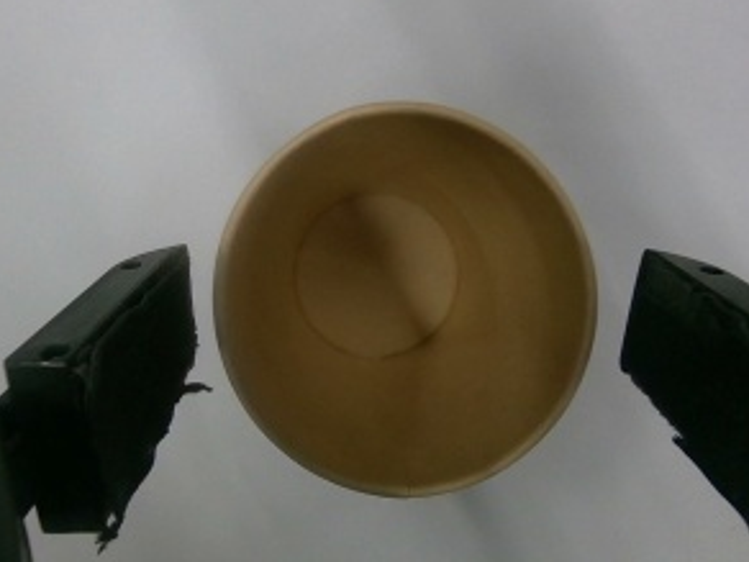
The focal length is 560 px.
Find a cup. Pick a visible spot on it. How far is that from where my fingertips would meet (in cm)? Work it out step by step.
Where the fingertips would meet: at (397, 286), depth ≈ 11.2 cm
Cup: at (403, 296), depth ≈ 18.0 cm
Forward = object depth − fingertip depth = 18.0 − 11.2 = 6.8 cm
Right of the fingertips ≈ 0.8 cm
Down from the fingertips ≈ 0.7 cm
Distance = √(forward² + right² + down²) = √(6.8² + 0.8² + 0.7²) = 6.9 cm
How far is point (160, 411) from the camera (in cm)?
8.3
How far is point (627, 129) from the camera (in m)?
0.187
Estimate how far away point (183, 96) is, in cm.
18.3
